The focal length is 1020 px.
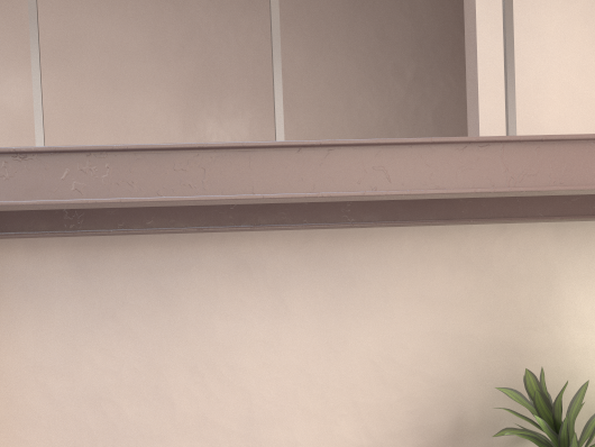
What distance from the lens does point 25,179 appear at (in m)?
3.70

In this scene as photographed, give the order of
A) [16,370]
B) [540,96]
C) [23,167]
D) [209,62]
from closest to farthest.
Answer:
1. [23,167]
2. [16,370]
3. [540,96]
4. [209,62]

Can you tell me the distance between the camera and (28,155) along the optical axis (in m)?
3.72

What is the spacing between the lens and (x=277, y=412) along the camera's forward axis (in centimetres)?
440

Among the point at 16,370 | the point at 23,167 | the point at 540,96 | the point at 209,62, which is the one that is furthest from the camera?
the point at 209,62

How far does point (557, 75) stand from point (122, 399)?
8.01 ft

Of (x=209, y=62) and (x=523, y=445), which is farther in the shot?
(x=209, y=62)

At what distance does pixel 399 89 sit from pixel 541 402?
2921 millimetres

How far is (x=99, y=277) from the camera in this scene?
4.38 metres

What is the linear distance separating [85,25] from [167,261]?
248cm

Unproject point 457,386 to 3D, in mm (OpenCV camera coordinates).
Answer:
(715, 722, 4536)

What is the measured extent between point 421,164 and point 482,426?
4.29 feet

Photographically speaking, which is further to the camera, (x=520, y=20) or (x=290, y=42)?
(x=290, y=42)

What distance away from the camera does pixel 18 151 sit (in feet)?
12.1

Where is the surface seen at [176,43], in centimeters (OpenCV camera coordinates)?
(-73, -105, 648)

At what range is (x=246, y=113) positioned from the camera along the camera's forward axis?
6473mm

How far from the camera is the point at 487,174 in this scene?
3958 millimetres

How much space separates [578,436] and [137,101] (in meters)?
3.32

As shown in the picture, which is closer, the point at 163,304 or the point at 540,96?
the point at 163,304

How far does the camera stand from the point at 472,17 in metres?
4.97

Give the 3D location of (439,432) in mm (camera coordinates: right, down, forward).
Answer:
(636, 922, 4487)

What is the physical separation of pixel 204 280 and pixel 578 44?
6.62ft

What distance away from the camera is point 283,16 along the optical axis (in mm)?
6603
